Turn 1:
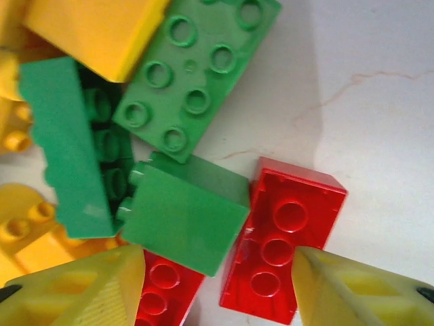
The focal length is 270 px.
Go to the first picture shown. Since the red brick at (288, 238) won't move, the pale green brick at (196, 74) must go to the right in the image to meet it.
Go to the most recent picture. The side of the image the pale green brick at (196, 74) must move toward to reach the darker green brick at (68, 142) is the left.
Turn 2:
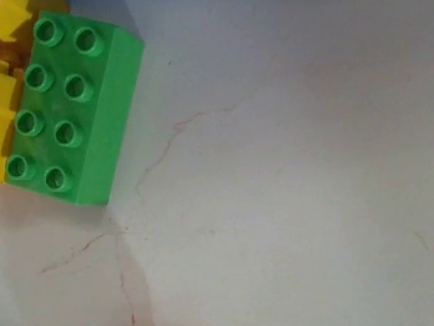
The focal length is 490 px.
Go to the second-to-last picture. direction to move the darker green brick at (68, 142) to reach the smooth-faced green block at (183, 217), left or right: right
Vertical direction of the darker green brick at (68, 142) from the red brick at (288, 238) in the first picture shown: up
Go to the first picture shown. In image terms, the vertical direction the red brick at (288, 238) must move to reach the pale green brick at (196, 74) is up.
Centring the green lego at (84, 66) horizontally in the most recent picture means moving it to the right.
